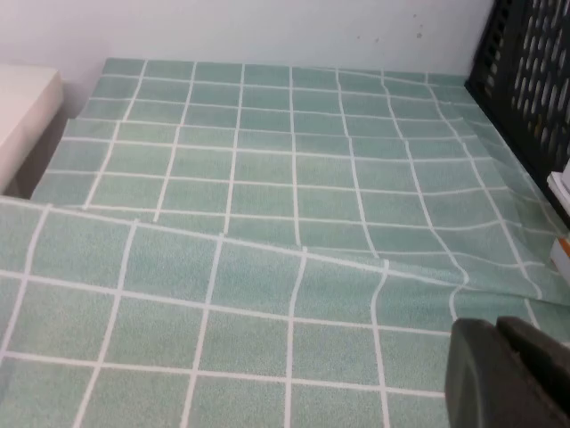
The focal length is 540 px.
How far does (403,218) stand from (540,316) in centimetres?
11.0

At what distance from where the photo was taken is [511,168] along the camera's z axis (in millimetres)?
451

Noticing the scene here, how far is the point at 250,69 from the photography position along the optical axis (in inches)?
21.91

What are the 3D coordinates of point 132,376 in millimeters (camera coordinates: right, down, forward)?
(-78, 80, 276)

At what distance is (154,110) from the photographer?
483 millimetres

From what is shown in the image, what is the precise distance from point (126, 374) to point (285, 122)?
0.276 meters

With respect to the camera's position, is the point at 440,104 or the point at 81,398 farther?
the point at 440,104

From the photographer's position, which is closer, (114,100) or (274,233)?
(274,233)

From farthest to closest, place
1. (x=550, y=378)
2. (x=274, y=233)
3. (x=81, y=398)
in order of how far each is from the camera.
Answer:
(x=274, y=233)
(x=81, y=398)
(x=550, y=378)

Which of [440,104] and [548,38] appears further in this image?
[440,104]

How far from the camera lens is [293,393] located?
0.907 feet

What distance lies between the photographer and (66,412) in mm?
260

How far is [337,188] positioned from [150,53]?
0.858ft

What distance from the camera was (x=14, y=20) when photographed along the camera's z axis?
514 mm

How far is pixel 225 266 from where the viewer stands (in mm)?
315

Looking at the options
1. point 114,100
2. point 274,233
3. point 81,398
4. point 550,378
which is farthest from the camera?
point 114,100

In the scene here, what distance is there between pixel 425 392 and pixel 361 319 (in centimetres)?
5.3

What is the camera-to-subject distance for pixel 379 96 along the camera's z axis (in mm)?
533

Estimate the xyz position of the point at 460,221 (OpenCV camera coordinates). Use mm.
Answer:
(125, 2, 393)

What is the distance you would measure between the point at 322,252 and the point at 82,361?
0.144 metres

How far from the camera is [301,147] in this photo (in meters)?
0.454

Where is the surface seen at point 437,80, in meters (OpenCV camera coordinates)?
(0.157, -0.144, 0.567)

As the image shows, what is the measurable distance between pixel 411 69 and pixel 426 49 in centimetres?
2.5
